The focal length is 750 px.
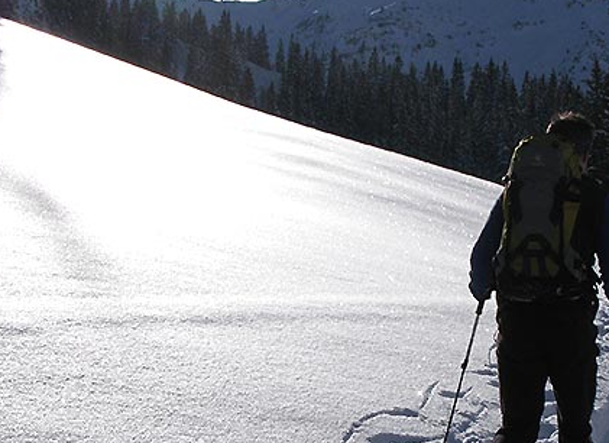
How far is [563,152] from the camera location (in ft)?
13.0

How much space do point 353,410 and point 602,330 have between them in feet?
14.2

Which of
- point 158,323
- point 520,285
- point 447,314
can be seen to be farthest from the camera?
point 447,314

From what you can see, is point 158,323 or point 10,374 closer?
point 10,374

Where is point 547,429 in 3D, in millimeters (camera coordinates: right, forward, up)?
(1864, 5547, -1590)

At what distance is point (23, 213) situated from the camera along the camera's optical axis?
7.93m

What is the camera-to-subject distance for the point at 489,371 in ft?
21.3

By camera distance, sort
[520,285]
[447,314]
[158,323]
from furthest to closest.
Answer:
[447,314] > [158,323] > [520,285]

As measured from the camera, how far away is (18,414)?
4.18 meters

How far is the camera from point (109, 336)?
5450mm

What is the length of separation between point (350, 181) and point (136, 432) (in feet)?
34.1

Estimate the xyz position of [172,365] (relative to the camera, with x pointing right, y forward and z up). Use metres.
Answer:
(-0.91, 5.20, -1.00)

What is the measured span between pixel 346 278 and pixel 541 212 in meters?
4.56

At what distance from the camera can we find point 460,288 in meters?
9.03

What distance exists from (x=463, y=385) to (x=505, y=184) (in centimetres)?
233

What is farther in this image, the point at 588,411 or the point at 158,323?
the point at 158,323

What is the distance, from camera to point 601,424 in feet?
18.8

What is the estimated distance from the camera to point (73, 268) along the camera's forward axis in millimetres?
6773

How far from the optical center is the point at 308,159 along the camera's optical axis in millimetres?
15669

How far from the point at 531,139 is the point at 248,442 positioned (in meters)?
2.38

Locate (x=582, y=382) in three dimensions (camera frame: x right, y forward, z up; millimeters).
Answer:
(1500, 3916, -870)

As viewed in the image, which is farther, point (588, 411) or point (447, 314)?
point (447, 314)

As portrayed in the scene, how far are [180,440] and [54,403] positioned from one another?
78 centimetres
